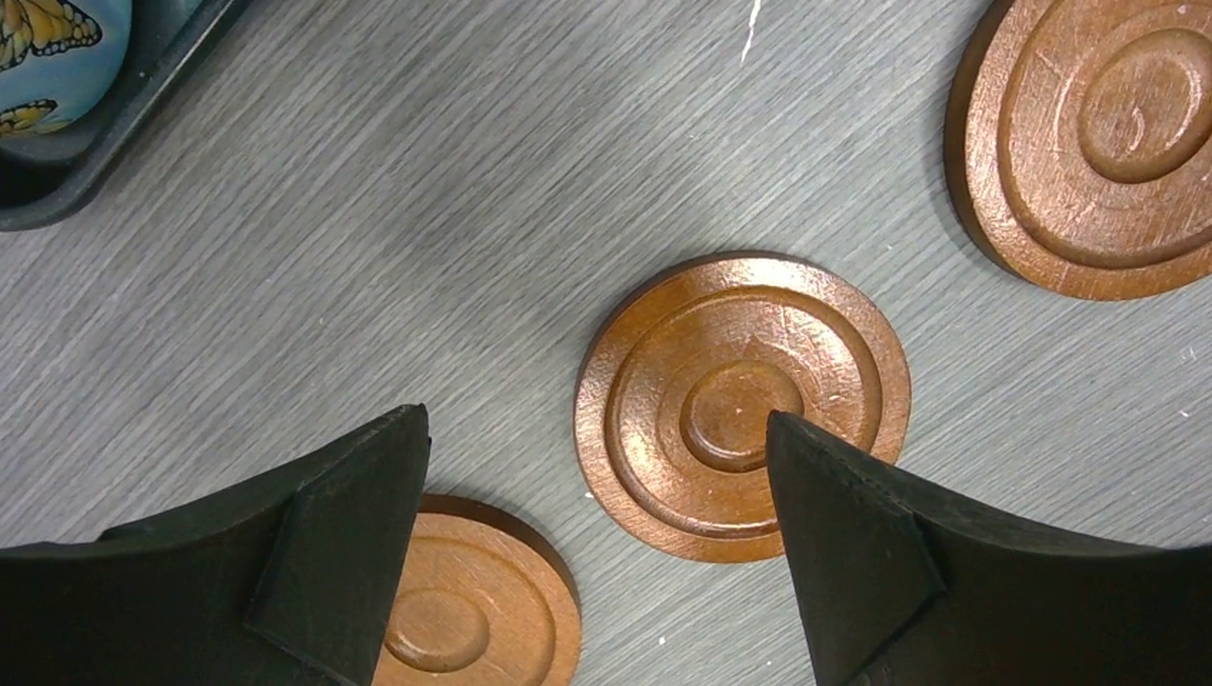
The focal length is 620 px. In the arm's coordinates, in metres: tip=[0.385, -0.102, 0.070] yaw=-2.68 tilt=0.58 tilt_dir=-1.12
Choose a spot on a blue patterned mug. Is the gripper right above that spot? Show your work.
Blue patterned mug: pixel (65, 36)
Going straight down, the gripper lands at: (595, 362)
Offset right in the picture ≈ -0.123 m
Offset up in the picture ≈ 0.088 m
Picture right, in the arm's axes = (cos(yaw), sin(yaw)) = (cos(-2.68), sin(-2.68)) = (-0.895, -0.445)
Picture up, in the arm's axes = (-sin(yaw), cos(yaw)) = (0.445, -0.895)
Move = offset right × picture right + offset up × picture up = -0.123 × (-0.895, -0.445) + 0.088 × (0.445, -0.895) = (0.149, -0.024) m
Target = tip + move = (0.385, -0.102) + (0.149, -0.024) = (0.534, -0.126) m
Distance to move = √(0.149² + (-0.024)²) = 0.151 m
Lined up (within 0.02 m)? 0.151 ≥ 0.02, so no
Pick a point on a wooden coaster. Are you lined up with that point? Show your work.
Wooden coaster: pixel (746, 336)
Going straight down, the gripper lands at: (595, 362)
Offset right in the picture ≈ 0.046 m
Offset up in the picture ≈ 0.008 m
Picture right, in the arm's axes = (cos(yaw), sin(yaw)) = (cos(-2.68), sin(-2.68)) = (-0.895, -0.445)
Picture up, in the arm's axes = (-sin(yaw), cos(yaw)) = (0.445, -0.895)
Move = offset right × picture right + offset up × picture up = 0.046 × (-0.895, -0.445) + 0.008 × (0.445, -0.895) = (-0.038, -0.028) m
Target = tip + move = (0.385, -0.102) + (-0.038, -0.028) = (0.347, -0.130) m
Distance to move = √((-0.038)² + (-0.028)²) = 0.047 m
Lined up (within 0.02 m)? 0.047 ≥ 0.02, so no
